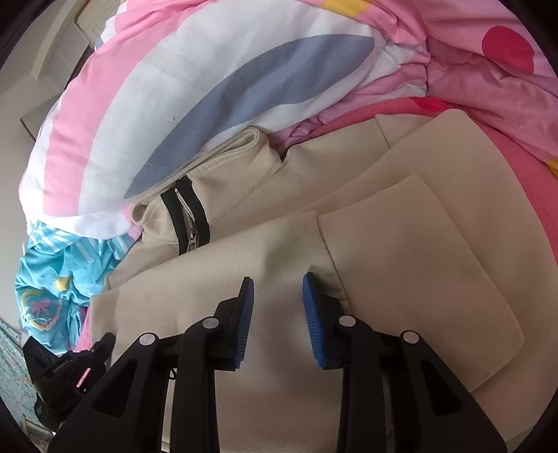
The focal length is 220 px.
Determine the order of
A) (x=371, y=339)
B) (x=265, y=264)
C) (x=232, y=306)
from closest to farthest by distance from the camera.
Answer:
(x=371, y=339) < (x=232, y=306) < (x=265, y=264)

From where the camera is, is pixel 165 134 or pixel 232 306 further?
pixel 165 134

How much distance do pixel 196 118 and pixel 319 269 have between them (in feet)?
0.375

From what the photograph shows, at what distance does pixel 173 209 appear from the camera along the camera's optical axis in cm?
16.5

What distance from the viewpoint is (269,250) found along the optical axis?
0.362ft

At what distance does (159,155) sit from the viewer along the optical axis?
12.6 cm

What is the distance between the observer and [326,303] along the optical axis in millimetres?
75

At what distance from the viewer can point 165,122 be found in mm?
106

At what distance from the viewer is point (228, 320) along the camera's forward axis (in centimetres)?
6.9

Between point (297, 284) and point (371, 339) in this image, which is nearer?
point (371, 339)

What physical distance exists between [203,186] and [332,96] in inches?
4.78

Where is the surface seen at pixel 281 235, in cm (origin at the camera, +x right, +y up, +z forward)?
(0.4, -0.2, 11.1)

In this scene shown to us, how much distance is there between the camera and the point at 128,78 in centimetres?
7.7

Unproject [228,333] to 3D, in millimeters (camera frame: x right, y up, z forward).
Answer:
(-15, -33, 62)

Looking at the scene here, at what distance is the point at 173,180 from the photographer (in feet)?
0.516

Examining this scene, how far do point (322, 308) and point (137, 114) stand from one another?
14.4cm

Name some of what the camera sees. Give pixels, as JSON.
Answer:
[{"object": "jacket", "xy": [401, 251]}, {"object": "black-edged zipper", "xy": [188, 223]}]

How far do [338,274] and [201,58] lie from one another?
13.5 centimetres
